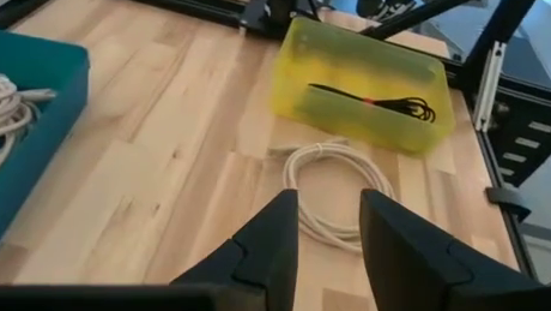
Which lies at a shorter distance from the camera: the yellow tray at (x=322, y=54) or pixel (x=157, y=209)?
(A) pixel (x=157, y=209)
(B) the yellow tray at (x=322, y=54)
A
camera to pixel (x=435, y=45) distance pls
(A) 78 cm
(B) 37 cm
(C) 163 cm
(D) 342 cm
A
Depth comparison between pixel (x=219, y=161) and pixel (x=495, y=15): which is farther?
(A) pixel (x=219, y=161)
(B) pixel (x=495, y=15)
B
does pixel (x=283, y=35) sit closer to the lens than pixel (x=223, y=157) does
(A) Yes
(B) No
B
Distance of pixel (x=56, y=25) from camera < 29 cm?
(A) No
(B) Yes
A
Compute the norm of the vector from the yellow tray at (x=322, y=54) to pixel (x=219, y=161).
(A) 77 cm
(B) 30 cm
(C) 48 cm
B
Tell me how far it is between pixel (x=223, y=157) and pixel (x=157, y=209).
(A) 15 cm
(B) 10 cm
B
